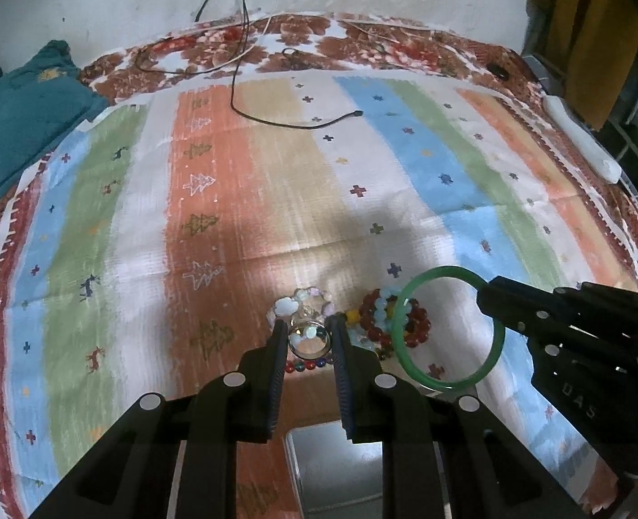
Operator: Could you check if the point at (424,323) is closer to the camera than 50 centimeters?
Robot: Yes.
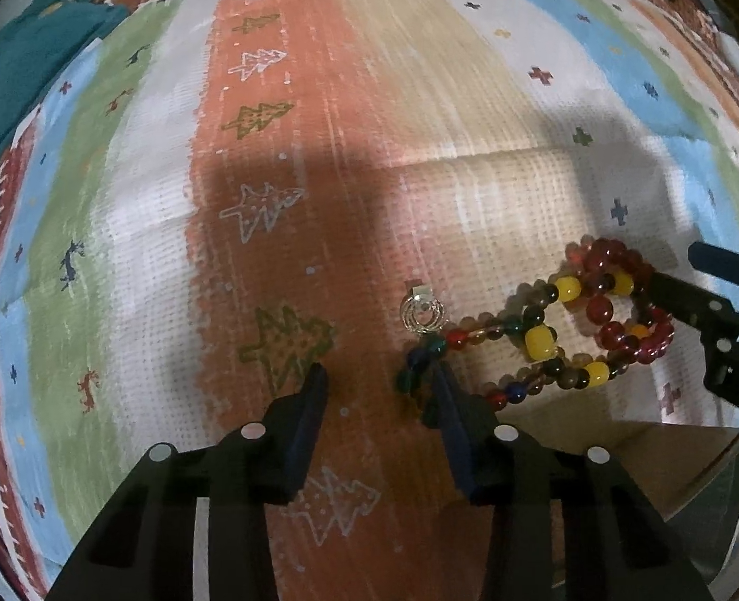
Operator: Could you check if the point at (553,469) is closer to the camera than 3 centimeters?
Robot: No.
